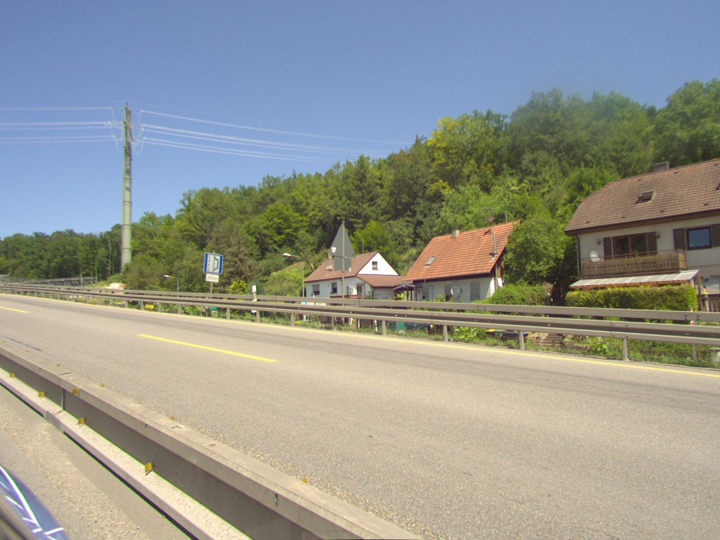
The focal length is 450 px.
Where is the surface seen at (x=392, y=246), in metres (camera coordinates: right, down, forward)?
(4.79, -3.41, 65.81)

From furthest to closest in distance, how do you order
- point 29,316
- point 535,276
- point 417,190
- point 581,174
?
point 417,190
point 581,174
point 535,276
point 29,316

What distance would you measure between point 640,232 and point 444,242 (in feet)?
64.3

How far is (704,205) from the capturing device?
24.0 m

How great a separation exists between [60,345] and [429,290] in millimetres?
33814

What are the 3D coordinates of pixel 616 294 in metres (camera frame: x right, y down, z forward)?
(13.84, 1.25, 23.75)

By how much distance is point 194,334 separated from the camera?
12116 mm

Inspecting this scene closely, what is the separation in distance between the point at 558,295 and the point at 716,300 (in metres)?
11.9

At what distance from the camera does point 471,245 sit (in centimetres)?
3989

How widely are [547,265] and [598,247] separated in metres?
4.98

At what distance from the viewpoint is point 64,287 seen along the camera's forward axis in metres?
31.7

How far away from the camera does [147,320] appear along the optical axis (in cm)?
1677

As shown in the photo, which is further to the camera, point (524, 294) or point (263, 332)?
point (524, 294)

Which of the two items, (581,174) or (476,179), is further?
(476,179)

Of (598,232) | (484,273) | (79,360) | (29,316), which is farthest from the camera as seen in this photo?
(484,273)

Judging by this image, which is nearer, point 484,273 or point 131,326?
point 131,326

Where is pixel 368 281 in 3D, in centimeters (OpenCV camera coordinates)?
(101, 128, 4996)

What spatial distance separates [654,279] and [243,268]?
44567mm

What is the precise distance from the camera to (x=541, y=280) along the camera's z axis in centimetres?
3365

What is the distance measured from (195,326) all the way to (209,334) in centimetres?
213

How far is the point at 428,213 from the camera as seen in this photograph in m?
75.6

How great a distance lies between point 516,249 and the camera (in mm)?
33183

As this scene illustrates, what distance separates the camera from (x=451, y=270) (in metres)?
38.8
